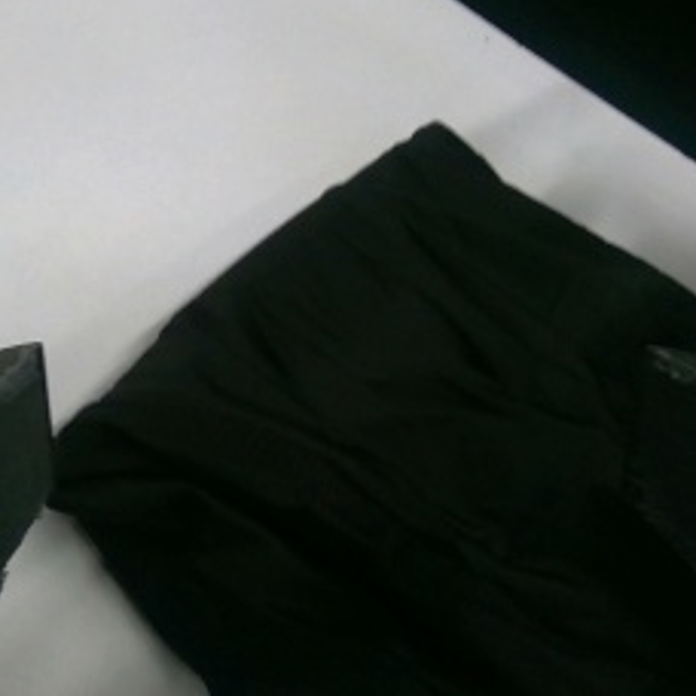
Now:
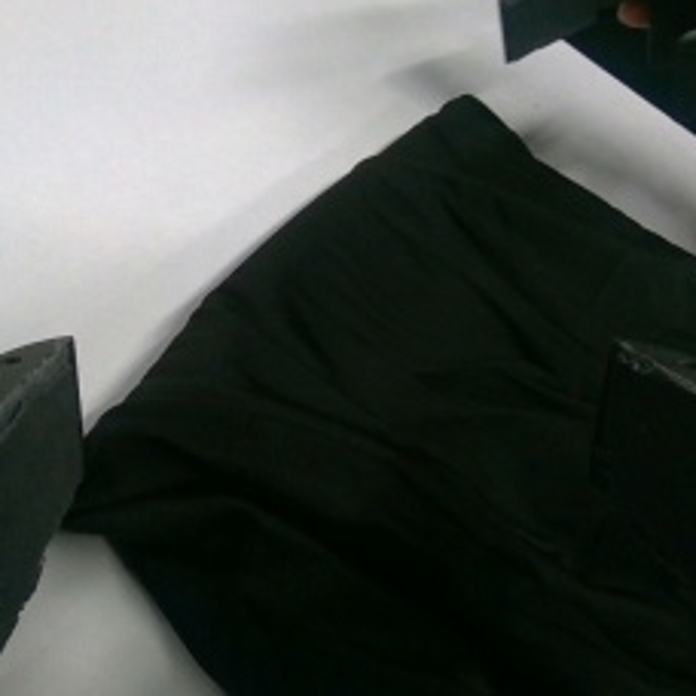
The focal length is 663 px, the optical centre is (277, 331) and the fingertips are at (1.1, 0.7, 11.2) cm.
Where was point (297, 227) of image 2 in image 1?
[264, 251]
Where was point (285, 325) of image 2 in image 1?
[245, 338]
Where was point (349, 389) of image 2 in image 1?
[307, 396]
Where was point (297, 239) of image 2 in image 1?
[266, 261]
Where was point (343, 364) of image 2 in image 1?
[303, 374]
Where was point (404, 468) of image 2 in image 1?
[340, 462]
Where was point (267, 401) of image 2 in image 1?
[228, 407]
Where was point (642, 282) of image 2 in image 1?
[599, 292]
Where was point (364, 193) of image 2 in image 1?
[330, 218]
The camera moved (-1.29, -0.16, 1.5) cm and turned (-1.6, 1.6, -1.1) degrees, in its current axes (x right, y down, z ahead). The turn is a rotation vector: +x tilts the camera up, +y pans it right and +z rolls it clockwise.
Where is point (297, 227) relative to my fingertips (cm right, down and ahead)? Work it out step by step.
In image 1: (264, 251)
Lens distortion: small
With the camera's turn undone = (264, 251) rotated by (1.6, -1.6, 1.1) degrees = (247, 232)
Parallax in x = 247 - 297 = -50 px
Pixels from centre = 247 - 277 = -30 px
Depth = (focal length · move right - pixels from centre · move ahead) / parallax = (663 · (-1.29) - (-30) · 1.5) / (-50) = (-855.27 - (-45)) / (-50) = -810.27 / (-50) = 16.2 cm
Right of the camera = (x - centre x) · depth / focal length = (297 - 277) · 16.2 / 663 = 0.5 cm
Down from the camera = (y - centre y) · depth / focal length = (227 - 331) · 16.2 / 663 = -2.5 cm
Offset = (right, down, depth) - fingertips = (0.5, -2.5, 16.2) - (1.1, 0.7, 11.2) = (-0.6, -3.2, 5.0) cm
Between the fingers? no
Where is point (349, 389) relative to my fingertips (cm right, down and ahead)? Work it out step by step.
In image 1: (307, 396)
Lens distortion: small
With the camera's turn undone = (307, 396) rotated by (1.6, -1.6, 1.1) degrees = (287, 378)
Parallax in x = 287 - 349 = -62 px
Pixels from centre = 287 - 277 = 10 px
Depth = (focal length · move right - pixels from centre · move ahead) / parallax = (663 · (-1.29) - 10 · 1.5) / (-62) = (-855.27 - 15) / (-62) = -870.27 / (-62) = 14.0 cm
Right of the camera = (x - centre x) · depth / focal length = (349 - 277) · 14.0 / 663 = 1.5 cm
Down from the camera = (y - centre y) · depth / focal length = (389 - 331) · 14.0 / 663 = 1.2 cm
Offset = (right, down, depth) - fingertips = (1.5, 1.2, 14.0) - (1.1, 0.7, 11.2) = (0.4, 0.5, 2.8) cm
Between the fingers? no
